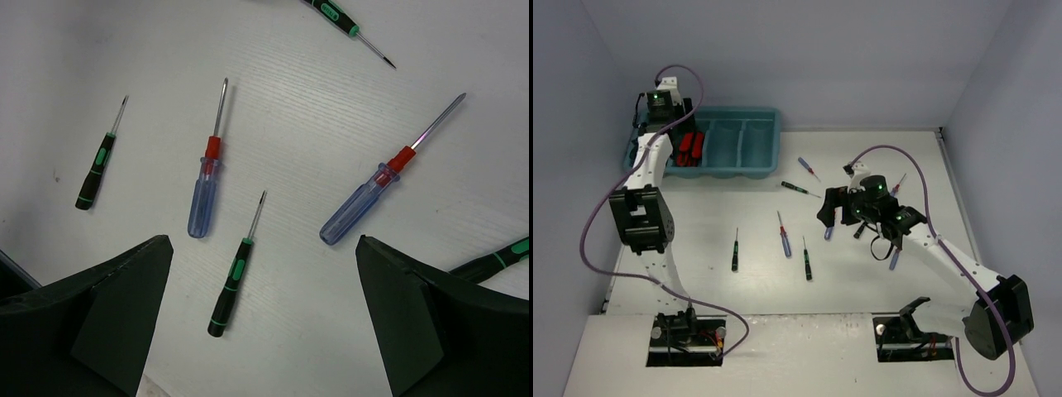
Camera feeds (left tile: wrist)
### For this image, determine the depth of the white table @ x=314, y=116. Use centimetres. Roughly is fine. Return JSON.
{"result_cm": 30}

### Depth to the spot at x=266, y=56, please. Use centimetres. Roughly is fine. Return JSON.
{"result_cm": 32}

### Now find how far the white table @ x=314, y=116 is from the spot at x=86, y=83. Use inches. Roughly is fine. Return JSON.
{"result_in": 12}

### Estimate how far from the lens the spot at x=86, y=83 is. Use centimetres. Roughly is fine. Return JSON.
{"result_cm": 42}

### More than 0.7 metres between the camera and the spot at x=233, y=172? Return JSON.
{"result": false}

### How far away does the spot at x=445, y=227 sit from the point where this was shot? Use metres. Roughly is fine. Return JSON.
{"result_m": 0.25}

